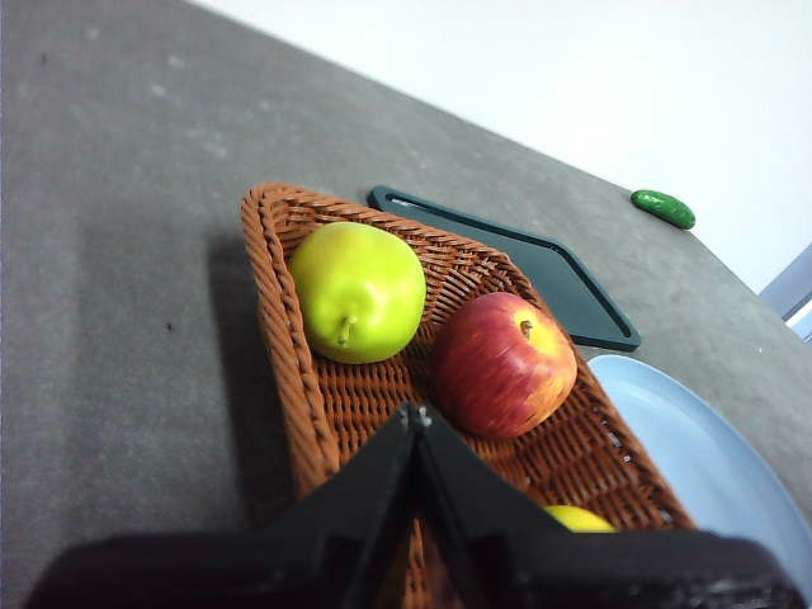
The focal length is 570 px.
whats the distance gripper tips -> the basket @ 286,335
(Unit: m) Digits only.
=> 0.105
Give the straight-line distance between the lemon @ 580,518 and the tool tip. (Unit: m) Digits only.
=> 0.138
